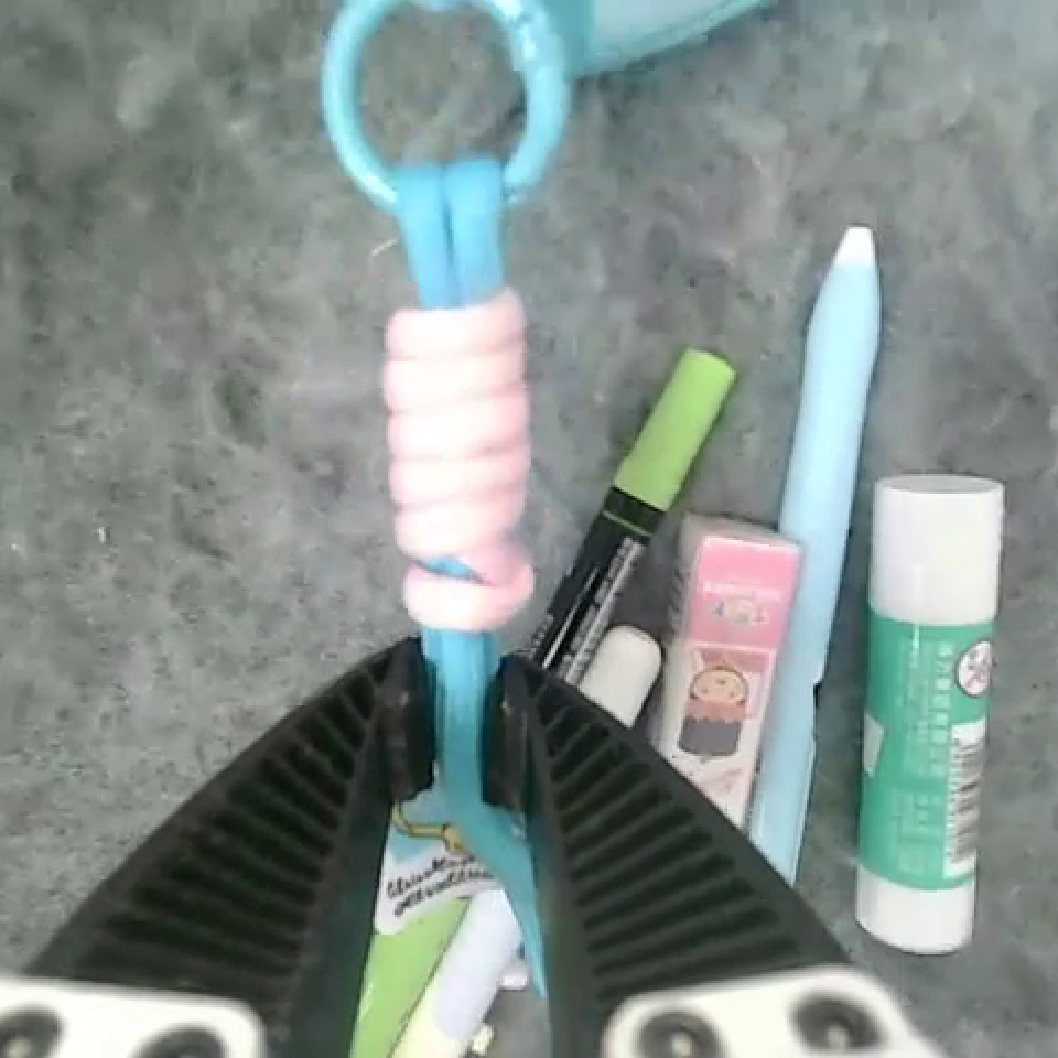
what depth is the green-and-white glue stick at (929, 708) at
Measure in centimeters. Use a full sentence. The green-and-white glue stick at (929, 708) is at a depth of 16.5 cm.
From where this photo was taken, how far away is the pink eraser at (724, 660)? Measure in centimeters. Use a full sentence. Measured from the camera, the pink eraser at (724, 660) is 16.0 cm away.
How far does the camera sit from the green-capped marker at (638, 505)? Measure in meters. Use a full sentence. Looking through the camera, the green-capped marker at (638, 505) is about 0.161 m away.
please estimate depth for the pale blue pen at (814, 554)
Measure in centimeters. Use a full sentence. The pale blue pen at (814, 554) lies at roughly 16.4 cm from the camera.
